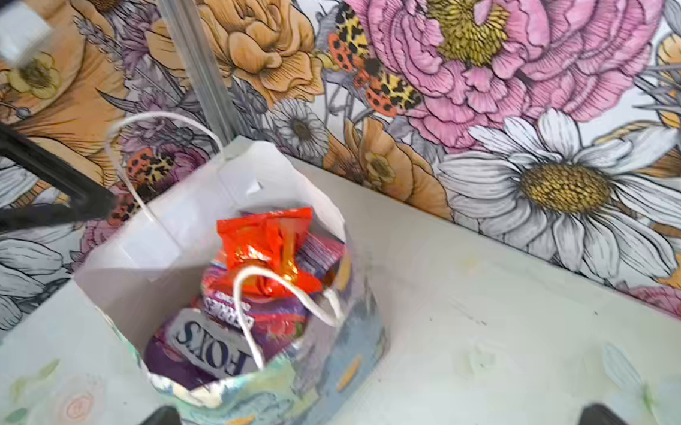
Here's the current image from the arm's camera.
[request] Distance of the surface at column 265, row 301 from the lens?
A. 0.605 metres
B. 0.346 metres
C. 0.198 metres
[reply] B
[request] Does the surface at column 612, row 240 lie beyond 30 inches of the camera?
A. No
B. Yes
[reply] A
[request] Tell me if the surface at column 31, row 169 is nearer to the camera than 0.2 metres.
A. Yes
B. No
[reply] B
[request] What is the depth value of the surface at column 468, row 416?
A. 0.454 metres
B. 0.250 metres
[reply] A
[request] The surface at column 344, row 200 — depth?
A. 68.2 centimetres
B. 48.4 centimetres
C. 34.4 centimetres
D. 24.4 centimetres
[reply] A
